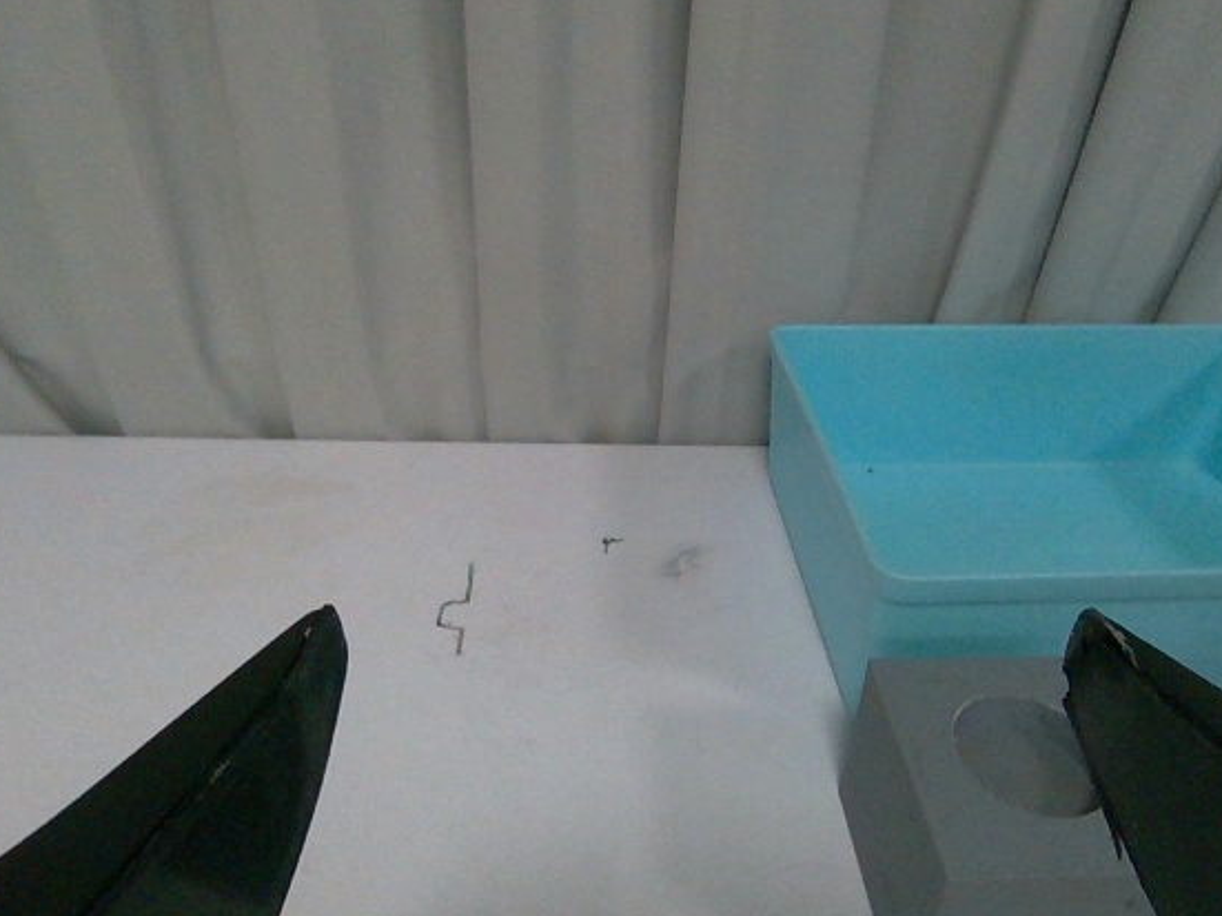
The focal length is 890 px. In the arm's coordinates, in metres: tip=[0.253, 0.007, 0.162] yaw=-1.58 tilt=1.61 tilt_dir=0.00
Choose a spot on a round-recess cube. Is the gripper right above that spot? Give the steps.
Round-recess cube: at (999, 819)
Where the gripper would land: below the picture
Gap right in the picture ≈ 0.119 m
Gap up in the picture ≈ 0.108 m
Picture right, in the arm's axes = (cos(yaw), sin(yaw)) = (cos(-1.58), sin(-1.58)) = (-0.009, -1.000)
Picture up, in the arm's axes = (-sin(yaw), cos(yaw)) = (1.000, -0.009)
Move = gap right × picture right + gap up × picture up = 0.119 × (-0.009, -1.000) + 0.108 × (1.000, -0.009) = (0.107, -0.120) m
New position = tip + move = (0.253, 0.007) + (0.107, -0.120) = (0.360, -0.113) m
Length of the move = √(0.107² + (-0.120)²) = 0.161 m
Lined up (within 0.02 m)? 0.161 ≥ 0.02, so no
